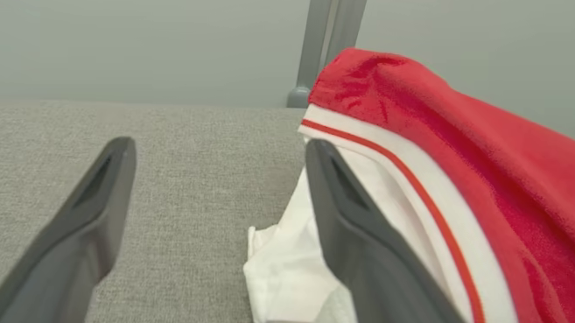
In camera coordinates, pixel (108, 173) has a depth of 8.5 centimetres.
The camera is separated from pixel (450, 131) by 20.0 centimetres.
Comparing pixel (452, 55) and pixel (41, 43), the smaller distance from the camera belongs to pixel (41, 43).
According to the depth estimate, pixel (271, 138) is 32.8 centimetres from the camera.
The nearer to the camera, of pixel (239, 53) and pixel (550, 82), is pixel (239, 53).
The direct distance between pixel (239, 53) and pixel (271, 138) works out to 34.9 centimetres.
